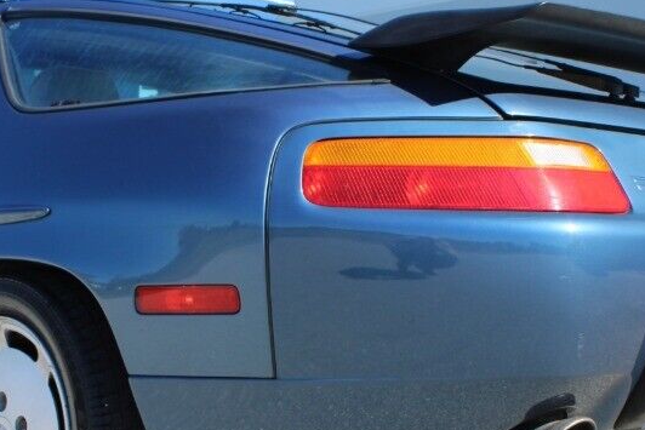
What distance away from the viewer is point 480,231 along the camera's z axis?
101 inches

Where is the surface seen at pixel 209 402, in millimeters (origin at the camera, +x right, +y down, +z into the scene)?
(-222, 368, 2675)

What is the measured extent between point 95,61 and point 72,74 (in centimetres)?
6

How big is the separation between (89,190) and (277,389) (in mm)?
626

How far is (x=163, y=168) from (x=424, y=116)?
54 centimetres

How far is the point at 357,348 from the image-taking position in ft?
8.46

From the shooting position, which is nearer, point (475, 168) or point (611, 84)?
point (475, 168)

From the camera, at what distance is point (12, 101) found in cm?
328

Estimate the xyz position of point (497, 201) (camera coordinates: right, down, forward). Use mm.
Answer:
(326, -24, 2601)

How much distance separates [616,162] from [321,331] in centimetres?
70

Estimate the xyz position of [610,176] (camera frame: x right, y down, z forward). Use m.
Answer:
(0.56, -0.07, 2.75)

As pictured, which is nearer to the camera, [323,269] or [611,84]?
[323,269]

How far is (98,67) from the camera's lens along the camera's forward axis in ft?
10.6

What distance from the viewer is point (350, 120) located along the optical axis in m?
2.66

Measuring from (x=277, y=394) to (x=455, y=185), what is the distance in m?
0.52

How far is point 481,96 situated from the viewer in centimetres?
277

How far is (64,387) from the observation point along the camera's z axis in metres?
2.87

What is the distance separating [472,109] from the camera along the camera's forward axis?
2724mm

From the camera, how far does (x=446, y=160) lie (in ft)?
8.63

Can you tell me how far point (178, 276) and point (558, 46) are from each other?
960 mm
